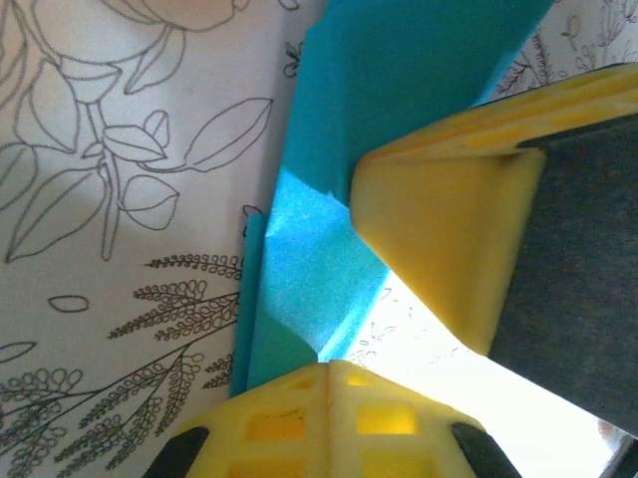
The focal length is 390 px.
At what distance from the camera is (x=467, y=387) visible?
14.2cm

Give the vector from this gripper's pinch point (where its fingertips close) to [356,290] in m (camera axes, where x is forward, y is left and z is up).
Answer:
(0.002, -0.007, 0.022)

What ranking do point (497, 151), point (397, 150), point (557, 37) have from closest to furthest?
point (497, 151) → point (397, 150) → point (557, 37)

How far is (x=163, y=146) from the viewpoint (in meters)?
0.07

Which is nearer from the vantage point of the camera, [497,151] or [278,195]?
[497,151]

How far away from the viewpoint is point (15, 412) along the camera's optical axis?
61mm

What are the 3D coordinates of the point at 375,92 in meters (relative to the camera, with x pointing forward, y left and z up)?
(0.086, -0.012, 0.033)

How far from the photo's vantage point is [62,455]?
6.6 cm

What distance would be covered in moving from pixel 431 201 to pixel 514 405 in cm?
14.5

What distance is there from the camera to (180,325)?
7.4 cm

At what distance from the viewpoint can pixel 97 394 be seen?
6.8 cm

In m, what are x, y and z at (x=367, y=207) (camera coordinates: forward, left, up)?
(0.081, -0.009, 0.007)

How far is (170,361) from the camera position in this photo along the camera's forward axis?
0.07m

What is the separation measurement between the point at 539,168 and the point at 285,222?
0.05 meters

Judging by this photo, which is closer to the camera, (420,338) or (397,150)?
(397,150)

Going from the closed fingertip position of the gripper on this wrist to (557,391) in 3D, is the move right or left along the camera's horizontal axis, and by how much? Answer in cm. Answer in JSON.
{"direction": "right", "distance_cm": 3.6}

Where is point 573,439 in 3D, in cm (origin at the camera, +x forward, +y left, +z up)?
(22.7, -14.9, -11.8)

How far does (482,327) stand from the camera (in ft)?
0.21

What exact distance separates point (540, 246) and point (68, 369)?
78 mm

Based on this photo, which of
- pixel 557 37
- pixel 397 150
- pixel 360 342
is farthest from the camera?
pixel 557 37

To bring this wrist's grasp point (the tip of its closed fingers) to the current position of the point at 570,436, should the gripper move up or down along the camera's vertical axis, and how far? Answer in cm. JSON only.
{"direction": "down", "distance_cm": 8.0}

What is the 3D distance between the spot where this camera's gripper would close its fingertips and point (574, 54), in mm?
141

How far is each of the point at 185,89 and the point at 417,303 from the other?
0.08m

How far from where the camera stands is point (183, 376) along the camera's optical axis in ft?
0.25

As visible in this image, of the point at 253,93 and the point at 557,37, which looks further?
the point at 557,37

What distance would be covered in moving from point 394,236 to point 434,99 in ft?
0.14

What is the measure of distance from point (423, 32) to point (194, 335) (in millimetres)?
84
